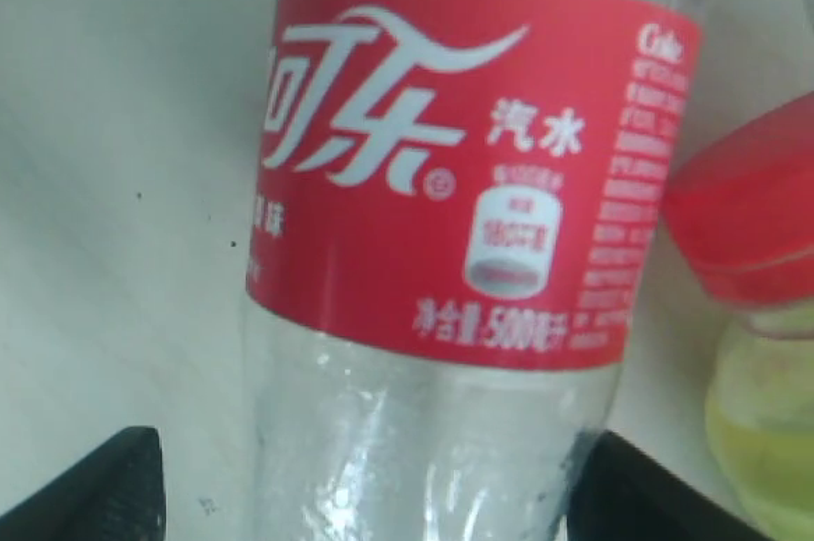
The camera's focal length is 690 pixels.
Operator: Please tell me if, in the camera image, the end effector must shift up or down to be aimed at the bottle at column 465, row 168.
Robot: up
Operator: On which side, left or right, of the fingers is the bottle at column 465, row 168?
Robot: right
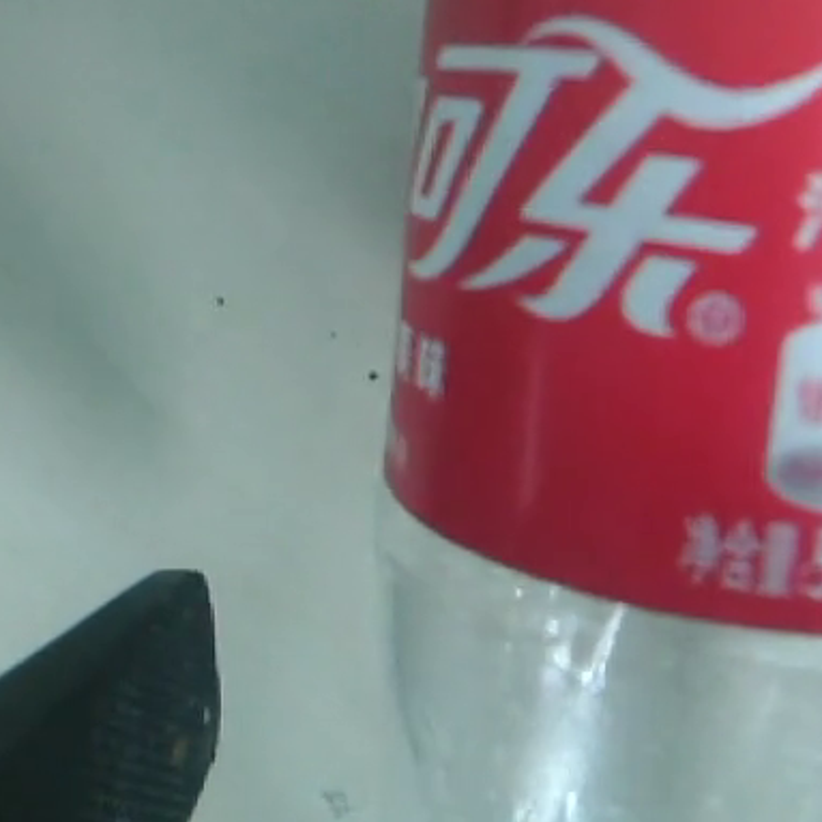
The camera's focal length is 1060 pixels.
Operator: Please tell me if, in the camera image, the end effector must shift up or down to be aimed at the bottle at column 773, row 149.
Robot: up
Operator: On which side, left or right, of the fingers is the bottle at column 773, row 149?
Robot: right
